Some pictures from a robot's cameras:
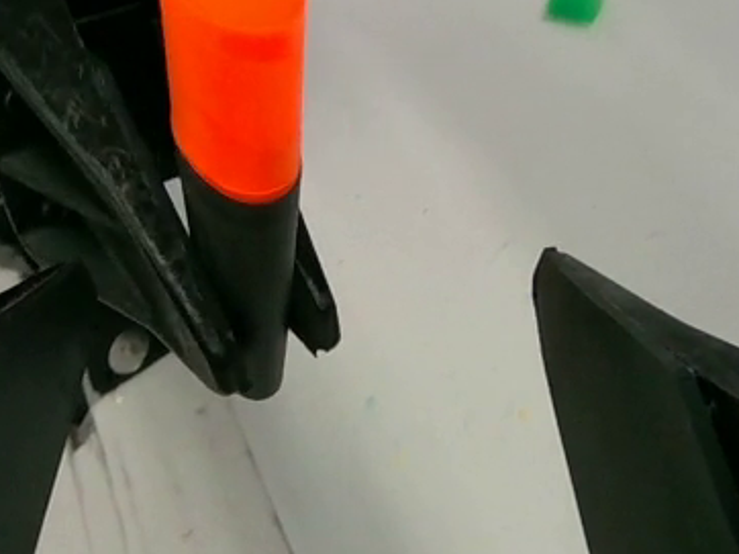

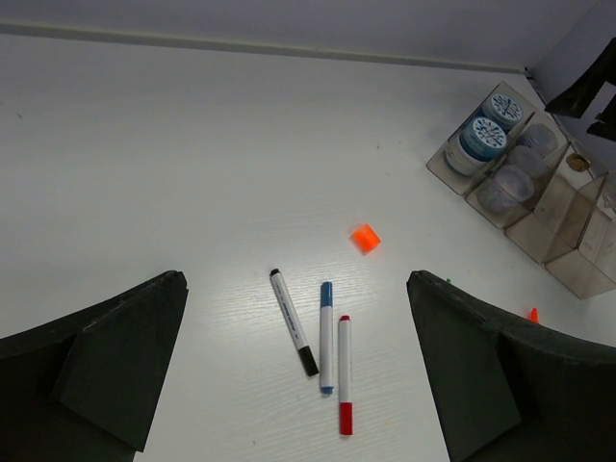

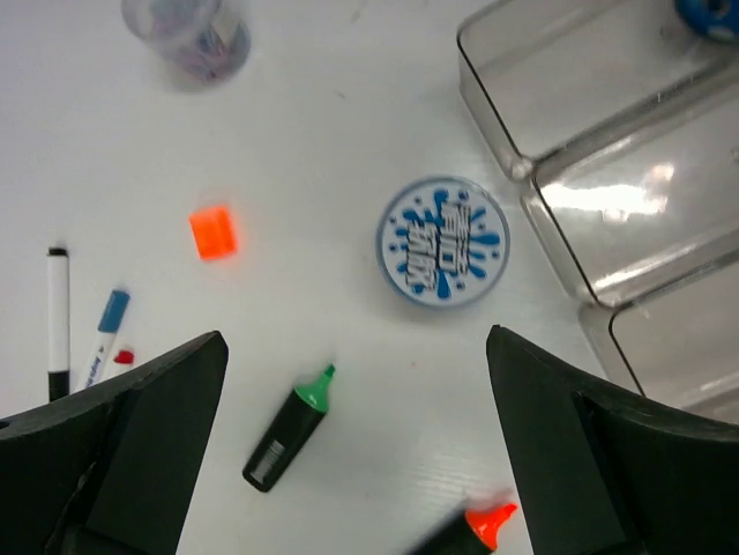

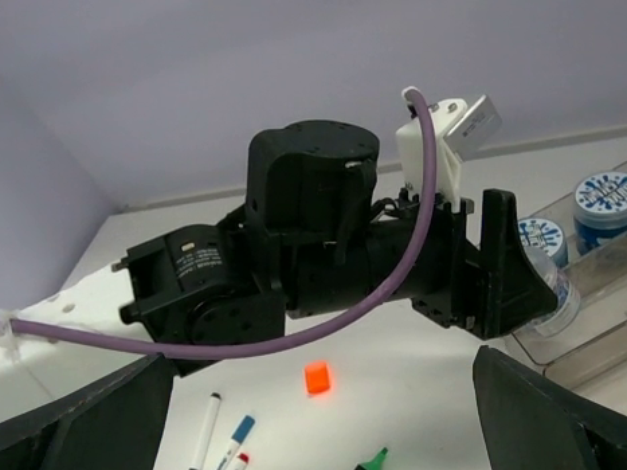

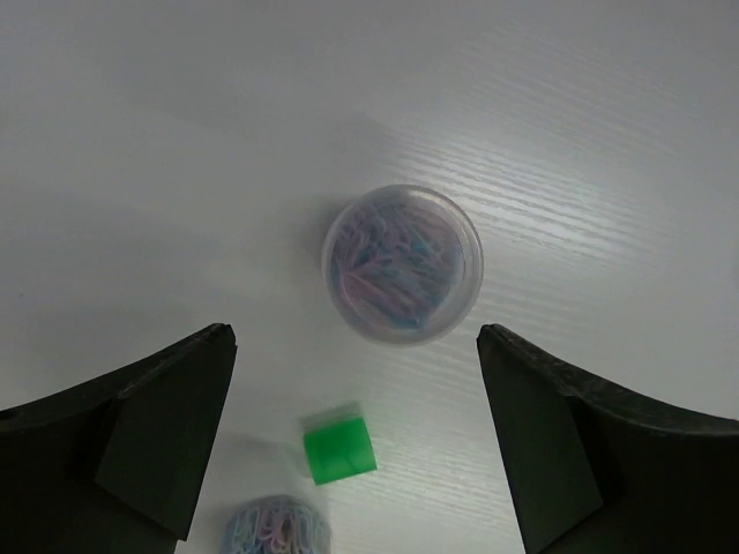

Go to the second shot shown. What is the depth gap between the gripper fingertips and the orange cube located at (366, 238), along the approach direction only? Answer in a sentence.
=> The remaining forward travel before the fingers are even with the orange cube located at (366, 238) is 21.9 centimetres.
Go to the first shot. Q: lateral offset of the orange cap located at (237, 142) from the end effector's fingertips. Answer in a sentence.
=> I need to move sideways to line up with the orange cap located at (237, 142), and the move is 1.0 centimetres to the left.
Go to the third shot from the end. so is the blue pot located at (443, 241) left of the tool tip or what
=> No.
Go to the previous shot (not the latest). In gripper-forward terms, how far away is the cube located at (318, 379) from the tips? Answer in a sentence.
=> The fingertips would draw level with the cube located at (318, 379) after a forward move of 21.9 centimetres.
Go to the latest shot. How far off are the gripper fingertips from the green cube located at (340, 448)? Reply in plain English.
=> Straight-line range from the fingertips to the green cube located at (340, 448): 8.9 centimetres.
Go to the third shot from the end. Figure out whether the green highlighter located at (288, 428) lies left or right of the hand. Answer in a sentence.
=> Relative to my fingers, the green highlighter located at (288, 428) is on my left.
